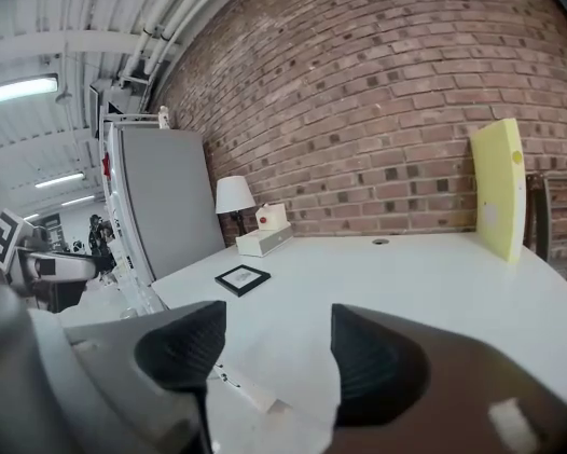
point 147,246 depth estimate (m)	0.662
point 391,113 distance from lens (m)	0.442
point 344,354 z-depth (m)	0.076
